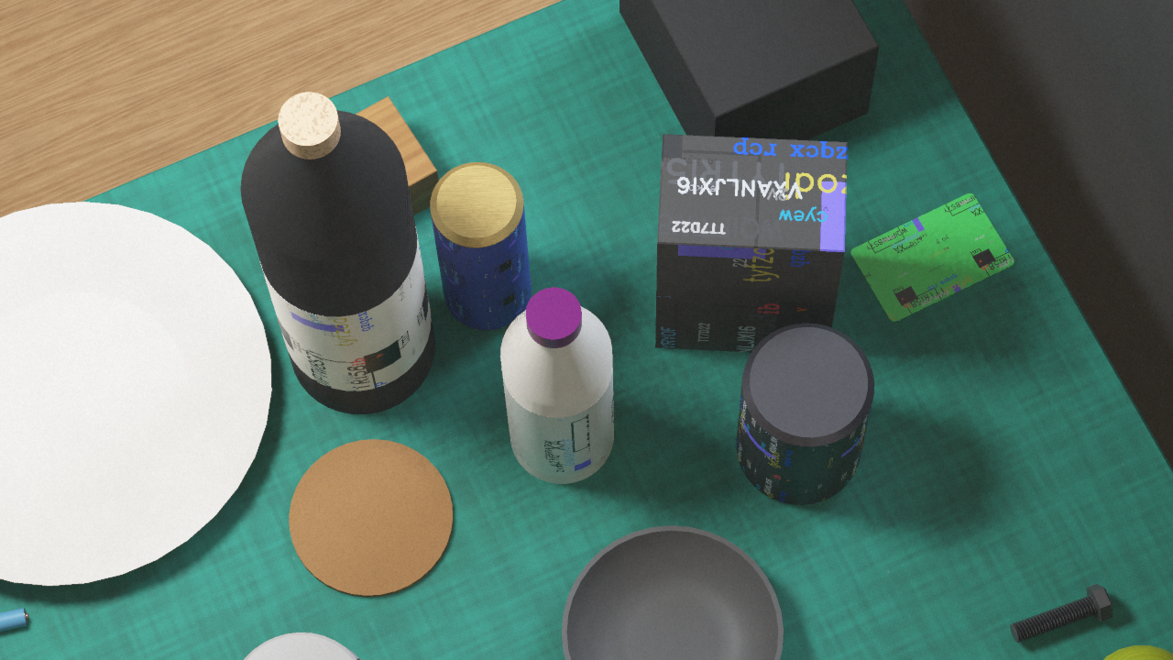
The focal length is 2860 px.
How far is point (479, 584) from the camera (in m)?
1.672
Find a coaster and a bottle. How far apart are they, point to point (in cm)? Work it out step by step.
Coaster: pixel (371, 518), depth ≈ 168.4 cm
Bottle: pixel (558, 388), depth ≈ 156.1 cm
Offset across the image ≈ 13.6 cm
Depth offset = 168.4 − 156.1 = 12.3 cm
Total distance = √(offset across the image² + depth offset²) = √(13.6² + 12.3²) = 18.3 cm
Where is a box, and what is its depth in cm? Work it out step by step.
Position in the image: (747, 238)
Edge pixels: (657, 241), (844, 249)
Size in the image = √((844 − 657)² + (249 − 241)²) = 187 px
True size ≈ 10.3 cm
Distance from the camera = focal length × true size / size in the image = 2860 × 10.3 / 187 = 157.5 cm
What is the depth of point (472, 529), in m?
1.684
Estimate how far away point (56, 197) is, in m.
2.776
